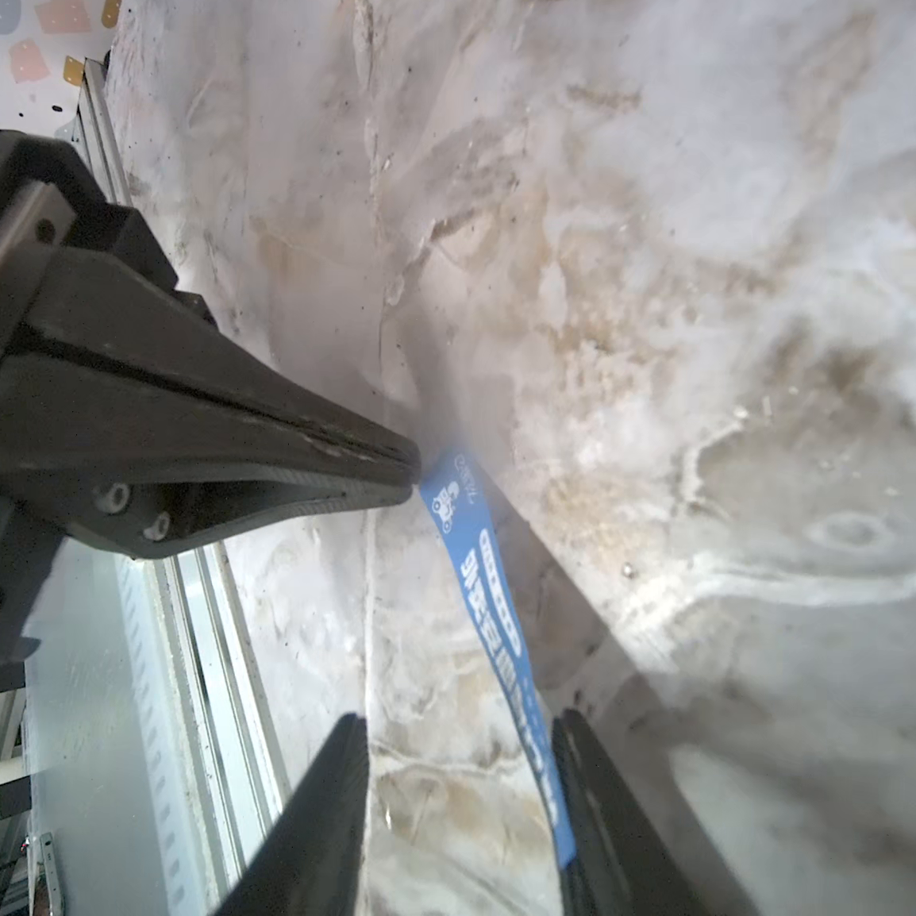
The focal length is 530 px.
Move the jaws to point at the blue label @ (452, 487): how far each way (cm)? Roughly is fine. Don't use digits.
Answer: Left by zero centimetres, up by two centimetres
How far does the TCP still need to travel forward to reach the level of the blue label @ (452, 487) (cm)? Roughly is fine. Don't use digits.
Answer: Five centimetres
